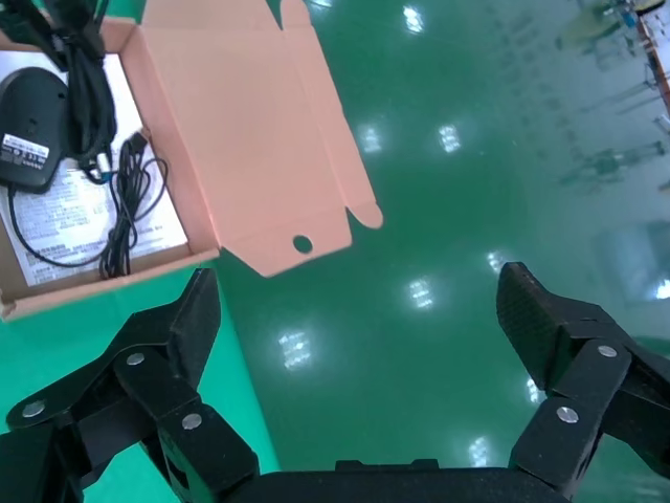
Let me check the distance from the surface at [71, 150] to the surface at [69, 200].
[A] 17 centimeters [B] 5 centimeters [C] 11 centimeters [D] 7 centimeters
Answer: [B] 5 centimeters
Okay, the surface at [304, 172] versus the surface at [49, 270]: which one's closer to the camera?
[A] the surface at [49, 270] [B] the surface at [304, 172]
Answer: [A] the surface at [49, 270]
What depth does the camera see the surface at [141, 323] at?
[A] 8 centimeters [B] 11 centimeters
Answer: [B] 11 centimeters
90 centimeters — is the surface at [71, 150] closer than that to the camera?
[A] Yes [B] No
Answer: [A] Yes
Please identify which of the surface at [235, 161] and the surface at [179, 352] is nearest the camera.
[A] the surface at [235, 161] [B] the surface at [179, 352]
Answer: [B] the surface at [179, 352]
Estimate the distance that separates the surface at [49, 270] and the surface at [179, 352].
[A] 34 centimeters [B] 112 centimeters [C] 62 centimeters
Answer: [A] 34 centimeters
